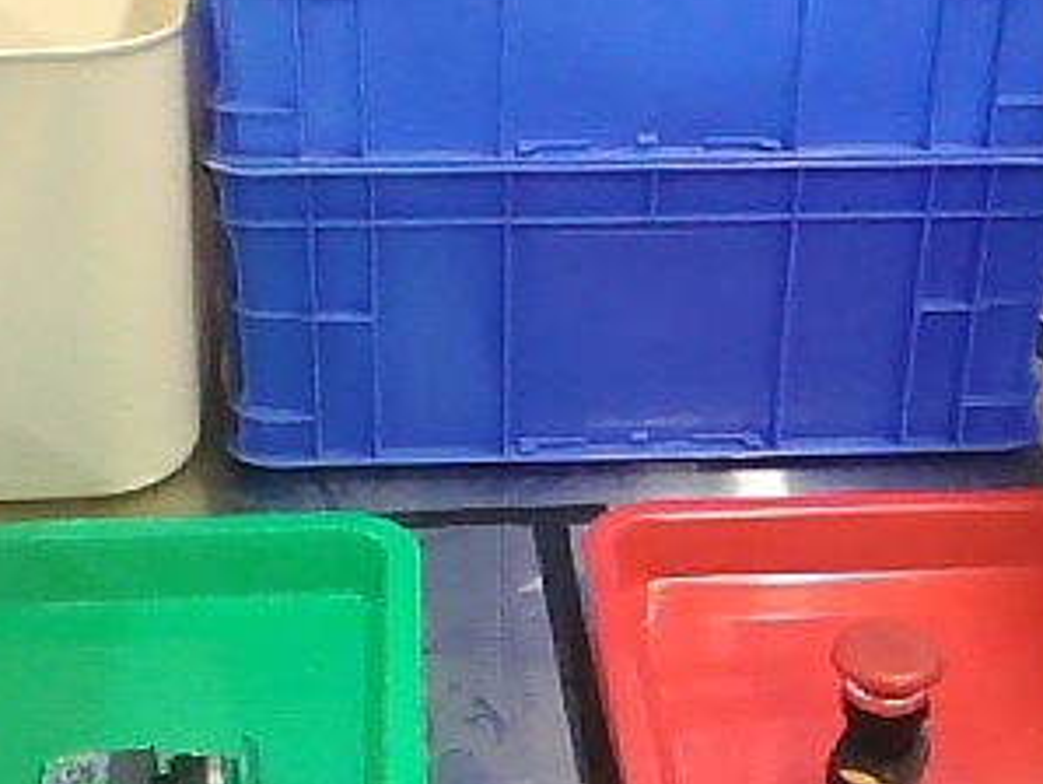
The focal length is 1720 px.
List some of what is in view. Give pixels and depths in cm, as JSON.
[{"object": "red mushroom push button", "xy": [887, 670], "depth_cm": 59.6}]
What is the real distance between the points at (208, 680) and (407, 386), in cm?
19.8
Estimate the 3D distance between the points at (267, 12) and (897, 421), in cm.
37.0
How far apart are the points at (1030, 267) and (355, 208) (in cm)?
33.1
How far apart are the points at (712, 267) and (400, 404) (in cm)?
16.8
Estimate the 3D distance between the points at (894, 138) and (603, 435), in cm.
20.5
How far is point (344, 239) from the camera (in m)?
0.818
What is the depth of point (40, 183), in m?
0.753
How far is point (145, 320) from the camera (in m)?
0.799
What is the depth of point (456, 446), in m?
0.870
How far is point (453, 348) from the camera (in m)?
0.845
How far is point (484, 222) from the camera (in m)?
0.822
